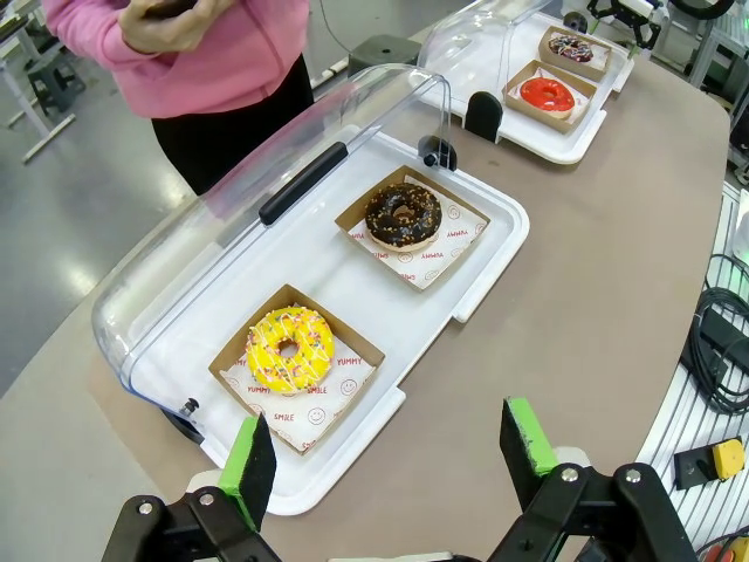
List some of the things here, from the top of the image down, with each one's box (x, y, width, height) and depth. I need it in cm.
1. clear plastic lid: [418, 0, 133, 103]; 52.3 cm
2. white tray: [438, 13, 195, 152]; 54.9 cm
3. brown cardboard box: [538, 26, 74, 56]; 67.5 cm
4. gray stool: [349, 35, 72, 41]; 156.0 cm
5. chocolate donut: [549, 35, 44, 28]; 67.1 cm
6. gray stool: [27, 44, 58, 72]; 223.8 cm
7. brown cardboard box: [503, 60, 94, 73]; 62.7 cm
8. clear plastic lid: [92, 64, 362, 352]; 29.3 cm
9. red donut: [520, 77, 55, 42]; 60.0 cm
10. white tray: [125, 133, 404, 382]; 52.1 cm
11. brown cardboard box: [336, 165, 154, 125]; 49.7 cm
12. chocolate donut: [365, 183, 77, 69]; 50.1 cm
13. coiled black cable: [687, 254, 62, 160]; 50.6 cm
14. brown cardboard box: [208, 285, 177, 169]; 44.2 cm
15. yellow donut: [247, 307, 88, 86]; 43.3 cm

